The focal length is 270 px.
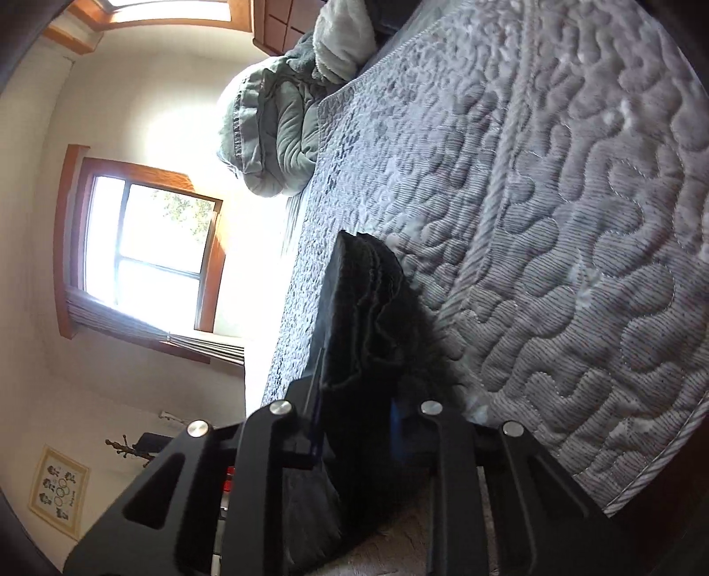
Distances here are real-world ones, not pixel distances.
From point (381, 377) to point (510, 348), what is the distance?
0.223 feet

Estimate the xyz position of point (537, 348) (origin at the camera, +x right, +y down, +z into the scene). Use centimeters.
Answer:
(8.2, 2.7, 10.2)

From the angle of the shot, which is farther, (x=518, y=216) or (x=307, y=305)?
(x=307, y=305)

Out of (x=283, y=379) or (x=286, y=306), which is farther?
(x=286, y=306)

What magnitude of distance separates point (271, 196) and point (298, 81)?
46.4cm

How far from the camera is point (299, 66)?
0.661 metres

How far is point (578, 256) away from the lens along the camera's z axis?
0.088 meters

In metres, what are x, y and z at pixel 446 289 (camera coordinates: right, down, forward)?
(0.059, 0.000, 0.171)

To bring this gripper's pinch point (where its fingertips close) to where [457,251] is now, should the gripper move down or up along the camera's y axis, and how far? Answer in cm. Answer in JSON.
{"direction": "up", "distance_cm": 6.1}

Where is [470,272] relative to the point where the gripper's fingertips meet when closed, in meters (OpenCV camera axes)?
(0.068, -0.047, 0.025)

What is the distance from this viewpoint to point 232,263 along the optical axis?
209.7 cm

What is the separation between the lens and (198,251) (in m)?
2.076

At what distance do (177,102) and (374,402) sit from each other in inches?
100.46

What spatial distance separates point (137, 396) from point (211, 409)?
0.956m

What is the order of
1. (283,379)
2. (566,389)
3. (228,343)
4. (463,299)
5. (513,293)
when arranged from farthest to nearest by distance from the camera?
(228,343)
(283,379)
(463,299)
(513,293)
(566,389)

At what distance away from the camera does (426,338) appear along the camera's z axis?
0.581 ft

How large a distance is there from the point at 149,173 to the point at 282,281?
1797 mm

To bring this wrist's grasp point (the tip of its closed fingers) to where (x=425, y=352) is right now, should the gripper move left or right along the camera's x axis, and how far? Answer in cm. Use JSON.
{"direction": "right", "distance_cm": 4.4}

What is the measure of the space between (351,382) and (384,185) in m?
0.225

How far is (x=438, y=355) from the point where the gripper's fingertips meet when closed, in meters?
0.062

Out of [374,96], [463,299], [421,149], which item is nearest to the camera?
[463,299]

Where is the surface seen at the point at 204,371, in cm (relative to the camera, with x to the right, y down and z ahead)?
(-154.7, 83.0, 236.3)

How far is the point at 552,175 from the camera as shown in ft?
0.335

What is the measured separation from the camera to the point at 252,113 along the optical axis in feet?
2.438

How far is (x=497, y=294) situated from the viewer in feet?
0.437

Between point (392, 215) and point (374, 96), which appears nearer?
point (392, 215)

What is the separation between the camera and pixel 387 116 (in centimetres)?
30.4
